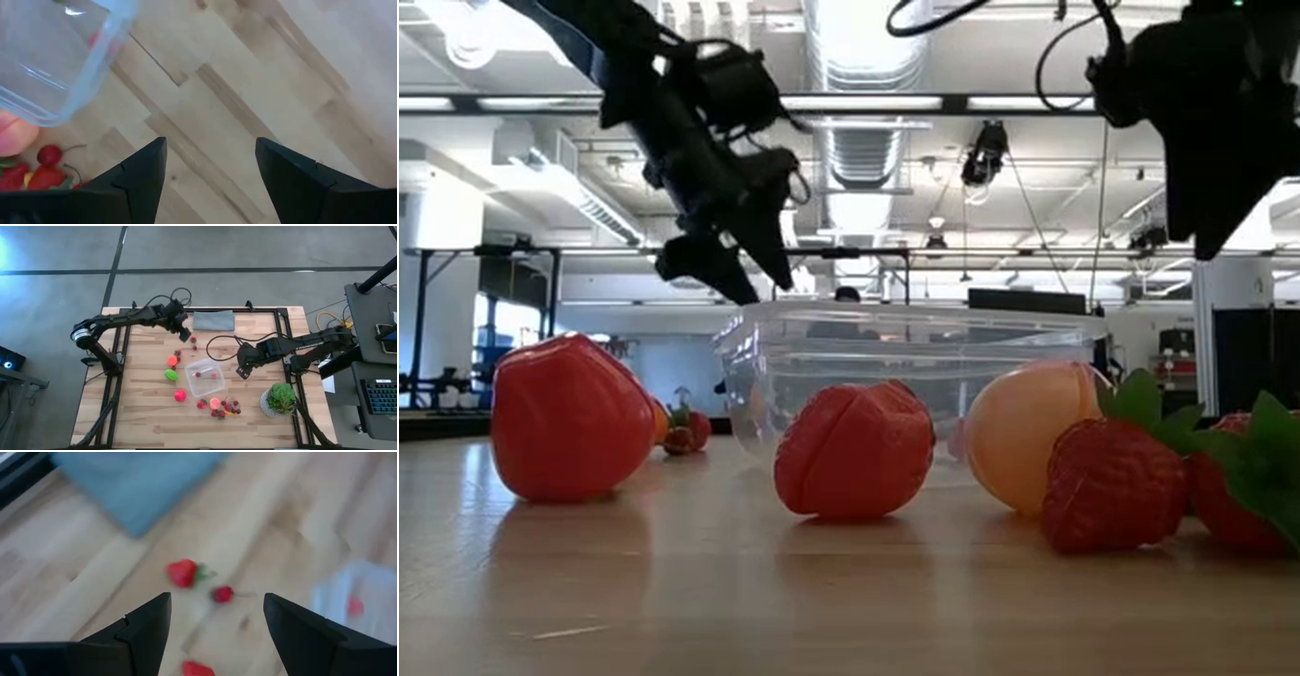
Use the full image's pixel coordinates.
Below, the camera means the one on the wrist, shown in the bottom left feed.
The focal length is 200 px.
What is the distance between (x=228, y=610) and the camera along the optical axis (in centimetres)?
24.0

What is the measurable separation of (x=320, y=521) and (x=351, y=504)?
0.079 m

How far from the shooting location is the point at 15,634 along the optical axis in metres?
0.183

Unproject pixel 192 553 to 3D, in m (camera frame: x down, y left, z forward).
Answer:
(-0.014, 0.009, 0.240)

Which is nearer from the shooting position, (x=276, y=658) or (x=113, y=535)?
(x=113, y=535)

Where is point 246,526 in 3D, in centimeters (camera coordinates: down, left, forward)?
(-5.1, -6.1, 26.6)

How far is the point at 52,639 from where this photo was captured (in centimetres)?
18.9

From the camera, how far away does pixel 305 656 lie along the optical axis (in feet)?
0.233

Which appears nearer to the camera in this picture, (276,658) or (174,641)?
(174,641)

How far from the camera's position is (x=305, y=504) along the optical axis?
0.301 metres

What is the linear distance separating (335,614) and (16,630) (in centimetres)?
37.3

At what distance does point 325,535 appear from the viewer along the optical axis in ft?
0.987

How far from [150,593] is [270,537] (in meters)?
0.174

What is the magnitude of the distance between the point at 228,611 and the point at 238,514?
127mm

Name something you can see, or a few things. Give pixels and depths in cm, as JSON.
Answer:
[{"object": "small strawberry", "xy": [183, 572], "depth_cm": 21.2}, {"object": "cherry", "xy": [222, 594], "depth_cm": 22.6}]

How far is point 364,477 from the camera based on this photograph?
345mm

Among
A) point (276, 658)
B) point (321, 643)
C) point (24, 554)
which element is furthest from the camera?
point (276, 658)

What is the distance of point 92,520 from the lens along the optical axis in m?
0.216
